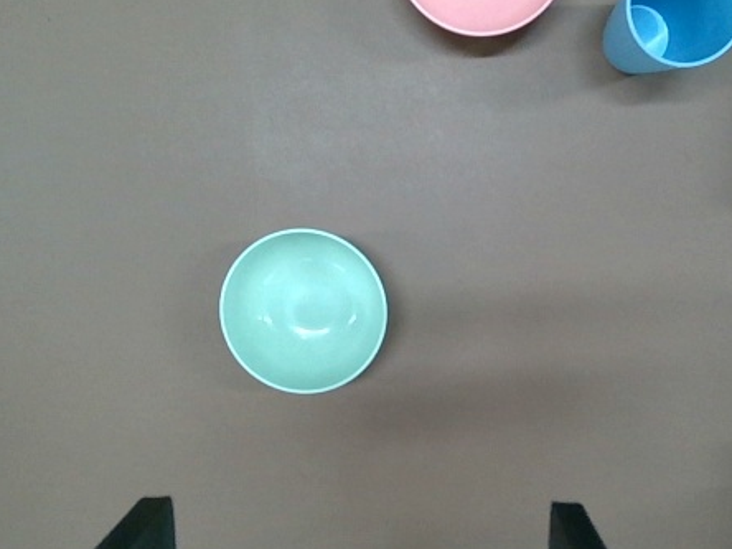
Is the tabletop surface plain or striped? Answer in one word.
Plain

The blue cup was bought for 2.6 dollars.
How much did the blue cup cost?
The blue cup cost 2.6 dollars.

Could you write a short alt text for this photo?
A mint-green bowl sits on a plain grey-brown surface, with a pink dish and a blue cup partly visible at the top edge.

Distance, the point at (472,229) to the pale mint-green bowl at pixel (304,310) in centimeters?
About 16.1 cm.

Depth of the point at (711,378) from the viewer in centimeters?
About 54.4 cm.

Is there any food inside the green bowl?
No, the green bowl is empty.

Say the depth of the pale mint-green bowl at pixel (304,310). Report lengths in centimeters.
About 55.8 cm.

